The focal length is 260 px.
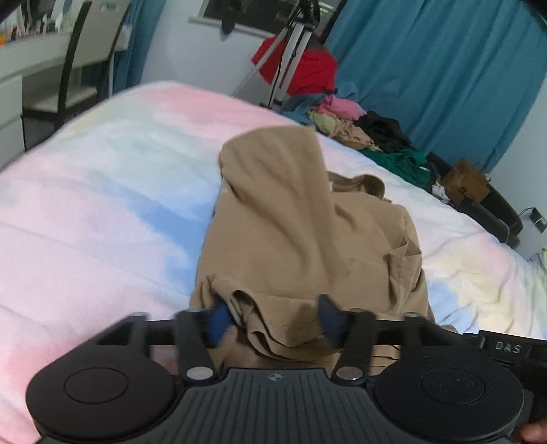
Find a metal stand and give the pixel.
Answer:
[294, 56]

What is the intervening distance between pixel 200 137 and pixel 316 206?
195 millimetres

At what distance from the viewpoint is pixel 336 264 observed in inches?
8.30

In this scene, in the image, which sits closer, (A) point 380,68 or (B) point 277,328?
(B) point 277,328

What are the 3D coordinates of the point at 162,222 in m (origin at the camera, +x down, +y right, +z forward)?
(-0.011, -0.095, 0.198)

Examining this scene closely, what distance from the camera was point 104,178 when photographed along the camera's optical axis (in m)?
0.200

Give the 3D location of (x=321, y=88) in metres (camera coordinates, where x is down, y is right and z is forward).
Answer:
(-0.690, 0.211, 1.038)

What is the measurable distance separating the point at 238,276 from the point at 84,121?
31.2 cm

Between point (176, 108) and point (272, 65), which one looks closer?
point (176, 108)

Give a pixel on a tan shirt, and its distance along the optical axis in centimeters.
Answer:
(294, 232), 21.3 centimeters

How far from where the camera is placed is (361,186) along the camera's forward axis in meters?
0.344

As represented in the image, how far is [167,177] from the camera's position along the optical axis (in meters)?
0.238

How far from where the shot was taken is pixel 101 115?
0.270 meters

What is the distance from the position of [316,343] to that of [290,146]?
0.599 ft

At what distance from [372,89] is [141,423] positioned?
5.345 feet

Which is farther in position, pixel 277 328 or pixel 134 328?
pixel 277 328

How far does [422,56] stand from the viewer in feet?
3.456

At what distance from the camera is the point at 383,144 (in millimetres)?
1130

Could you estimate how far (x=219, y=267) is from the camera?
0.178m
